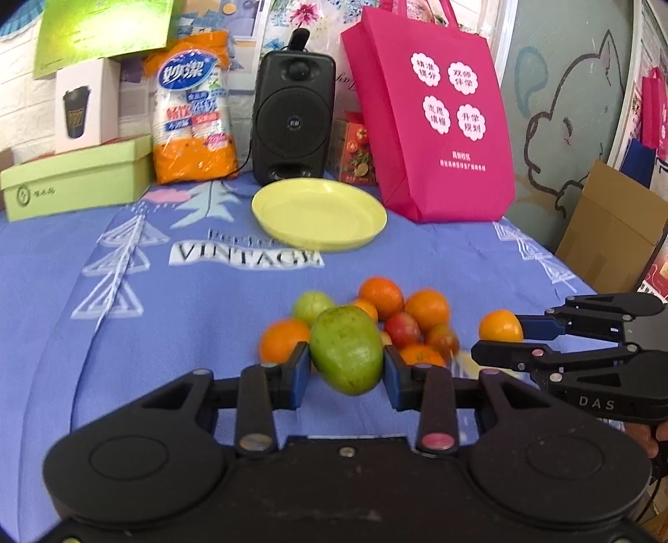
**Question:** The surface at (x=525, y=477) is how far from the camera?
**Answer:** 4.2 centimeters.

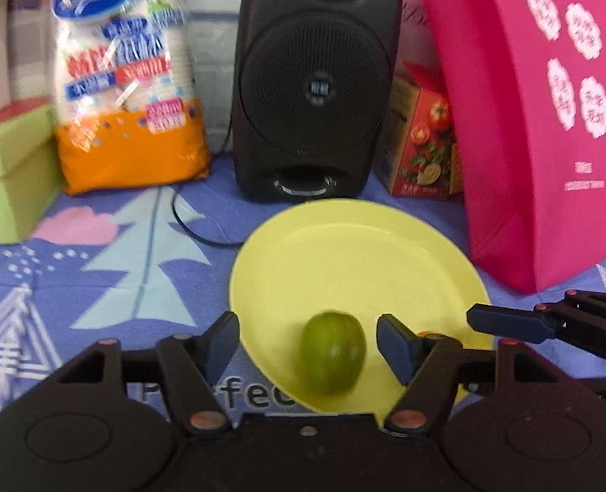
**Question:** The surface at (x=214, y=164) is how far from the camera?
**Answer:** 33.9 centimeters.

